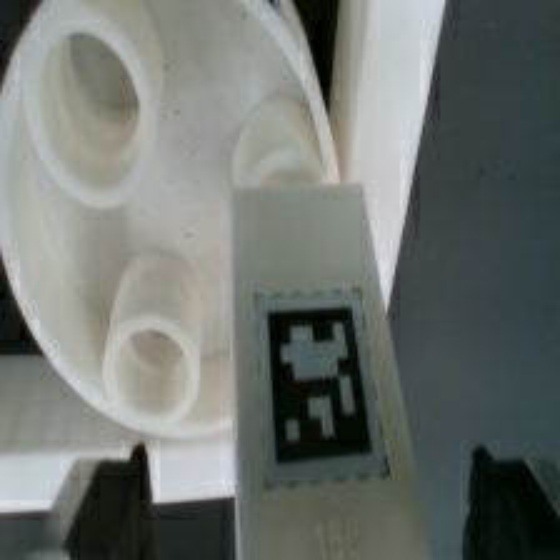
<question>teleop here, will the black-and-white square tag fit between the pads at 5.2 centimeters open? Yes or no?</question>
<answer>Yes</answer>
